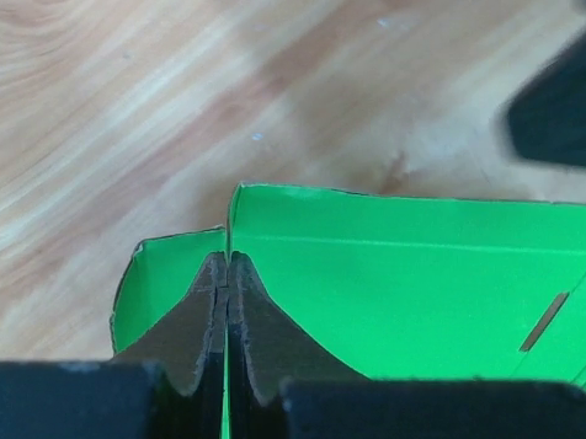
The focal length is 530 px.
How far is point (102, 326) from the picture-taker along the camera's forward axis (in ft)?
0.757

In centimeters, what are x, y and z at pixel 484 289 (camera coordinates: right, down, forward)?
(6.8, 2.5, 20.1)

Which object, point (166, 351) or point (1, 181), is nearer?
point (166, 351)

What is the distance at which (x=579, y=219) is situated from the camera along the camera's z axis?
0.634 feet

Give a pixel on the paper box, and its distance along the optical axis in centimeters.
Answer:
(440,271), 19.4 centimeters

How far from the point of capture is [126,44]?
0.214 metres

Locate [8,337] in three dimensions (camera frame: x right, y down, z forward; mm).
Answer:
(-129, 54, 229)

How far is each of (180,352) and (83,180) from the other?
16.4 cm

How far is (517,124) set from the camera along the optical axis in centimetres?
10.6

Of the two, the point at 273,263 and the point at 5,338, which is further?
the point at 5,338

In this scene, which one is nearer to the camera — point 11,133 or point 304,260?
point 304,260

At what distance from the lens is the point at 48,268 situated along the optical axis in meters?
0.226

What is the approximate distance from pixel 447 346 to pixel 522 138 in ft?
0.415

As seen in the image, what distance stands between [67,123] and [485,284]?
0.584ft

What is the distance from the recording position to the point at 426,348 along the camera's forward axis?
0.215 metres

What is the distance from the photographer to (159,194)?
0.224 meters

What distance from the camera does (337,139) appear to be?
0.225m

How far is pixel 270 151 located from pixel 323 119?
26mm
